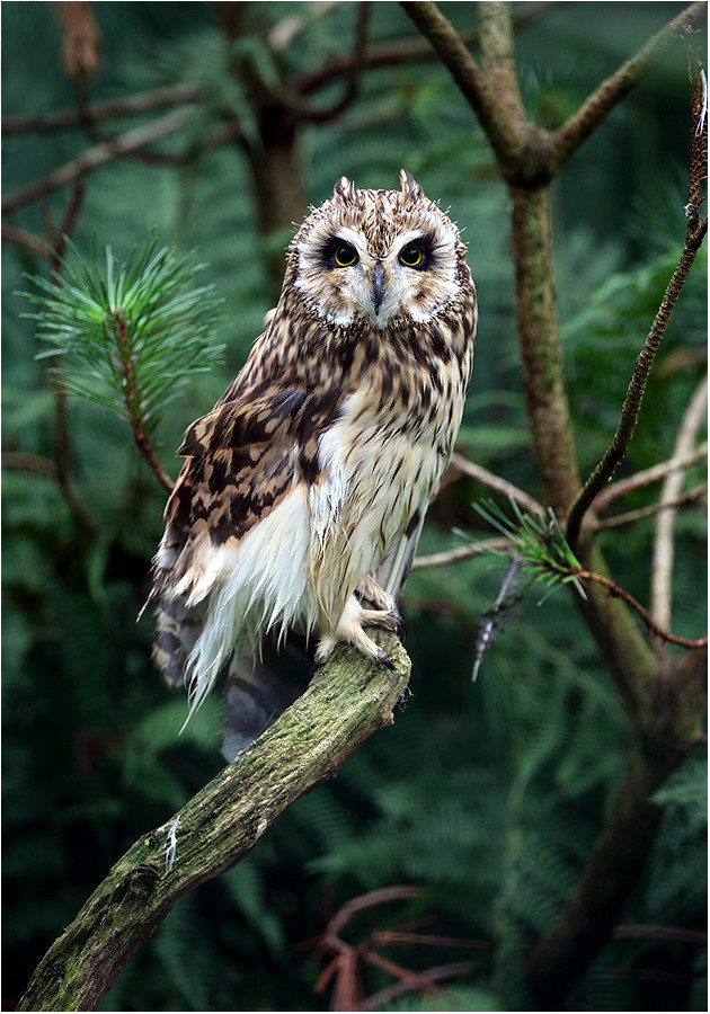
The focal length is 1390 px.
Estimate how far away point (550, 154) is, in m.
0.795
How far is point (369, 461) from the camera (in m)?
0.740
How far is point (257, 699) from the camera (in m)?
0.811
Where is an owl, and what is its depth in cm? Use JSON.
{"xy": [320, 445], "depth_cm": 73.5}
